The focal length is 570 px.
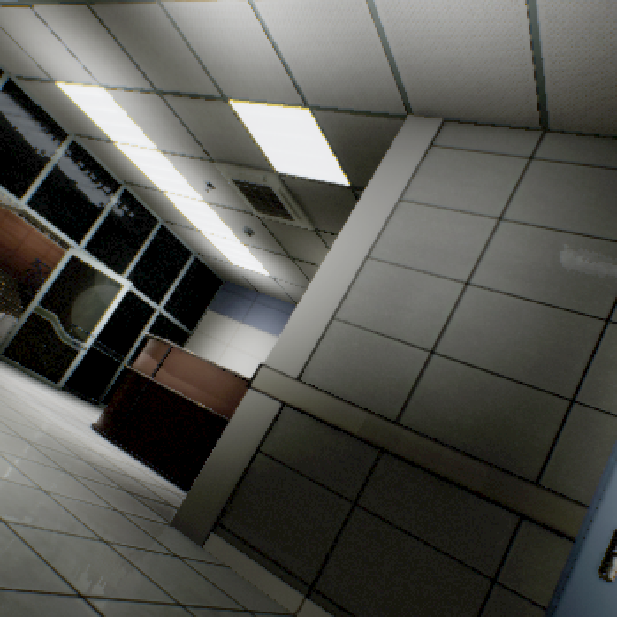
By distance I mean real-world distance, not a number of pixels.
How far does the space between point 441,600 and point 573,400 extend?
3.93ft

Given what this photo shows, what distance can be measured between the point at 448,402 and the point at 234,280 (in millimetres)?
8478

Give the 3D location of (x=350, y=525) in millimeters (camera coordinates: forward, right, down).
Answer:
(2972, 234, 1185)

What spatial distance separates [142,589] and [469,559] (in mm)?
1532

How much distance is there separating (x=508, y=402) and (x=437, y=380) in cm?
41

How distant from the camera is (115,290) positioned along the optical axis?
908cm

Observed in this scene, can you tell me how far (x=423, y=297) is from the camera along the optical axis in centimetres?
349

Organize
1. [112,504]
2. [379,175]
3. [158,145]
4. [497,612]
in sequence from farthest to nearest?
[158,145]
[379,175]
[112,504]
[497,612]

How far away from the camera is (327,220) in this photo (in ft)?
21.6

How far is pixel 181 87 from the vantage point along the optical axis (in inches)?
225

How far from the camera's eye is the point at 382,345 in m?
3.45

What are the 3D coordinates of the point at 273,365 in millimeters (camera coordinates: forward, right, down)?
(3694, -223, 381)

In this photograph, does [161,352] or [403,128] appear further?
[161,352]

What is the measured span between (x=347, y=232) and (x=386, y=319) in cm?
77

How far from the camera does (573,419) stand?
2750 mm

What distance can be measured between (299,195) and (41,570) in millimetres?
5154

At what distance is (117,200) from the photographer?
369 inches

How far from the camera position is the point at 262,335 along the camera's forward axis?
414 inches

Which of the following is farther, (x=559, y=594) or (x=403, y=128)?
(x=403, y=128)

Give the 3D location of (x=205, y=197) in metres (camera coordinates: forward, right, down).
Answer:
(8.00, -1.38, -1.49)

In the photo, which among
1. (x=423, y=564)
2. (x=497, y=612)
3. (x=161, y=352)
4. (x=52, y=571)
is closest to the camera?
(x=52, y=571)

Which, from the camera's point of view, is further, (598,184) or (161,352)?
(161,352)

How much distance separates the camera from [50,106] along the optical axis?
8.08m
